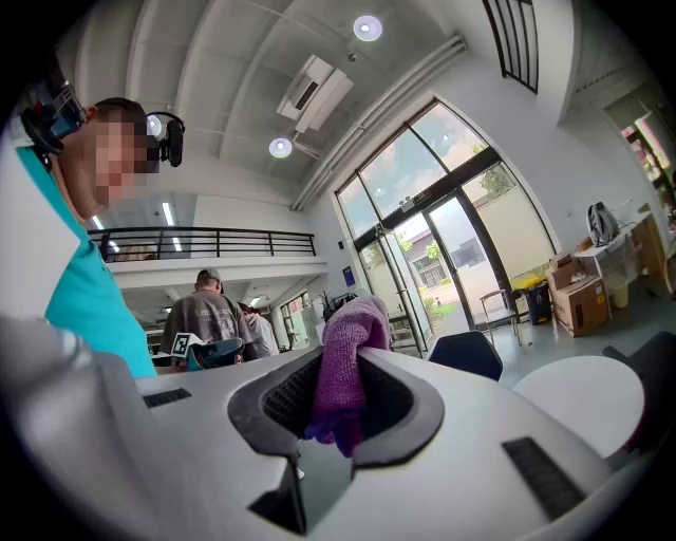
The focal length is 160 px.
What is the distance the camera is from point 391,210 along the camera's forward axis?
3401mm

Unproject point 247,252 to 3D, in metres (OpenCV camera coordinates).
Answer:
(-2.221, -0.382, 3.534)

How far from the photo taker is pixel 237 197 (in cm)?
373.2

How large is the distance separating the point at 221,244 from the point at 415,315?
425.4 cm

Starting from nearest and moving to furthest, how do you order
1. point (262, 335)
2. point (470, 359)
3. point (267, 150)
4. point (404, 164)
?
1. point (470, 359)
2. point (262, 335)
3. point (404, 164)
4. point (267, 150)

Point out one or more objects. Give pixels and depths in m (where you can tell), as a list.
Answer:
- chair [467, 355]: 0.706 m
- cloth [354, 328]

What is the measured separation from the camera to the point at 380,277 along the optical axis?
3.674m

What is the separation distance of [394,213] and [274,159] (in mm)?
3911

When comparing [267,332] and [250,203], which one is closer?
[267,332]

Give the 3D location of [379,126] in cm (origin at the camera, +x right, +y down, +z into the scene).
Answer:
(94.2, -334.1, 297.8)

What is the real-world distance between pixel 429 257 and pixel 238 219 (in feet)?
14.939

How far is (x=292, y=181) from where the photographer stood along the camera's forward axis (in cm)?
509.2

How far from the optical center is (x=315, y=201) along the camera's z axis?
4.860 meters

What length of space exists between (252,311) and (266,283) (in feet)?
11.070

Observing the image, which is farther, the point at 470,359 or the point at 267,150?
the point at 267,150

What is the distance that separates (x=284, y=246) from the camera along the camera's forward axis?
4.234 metres

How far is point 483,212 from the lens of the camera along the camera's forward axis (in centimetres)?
206.1

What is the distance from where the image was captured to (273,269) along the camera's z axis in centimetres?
354.1
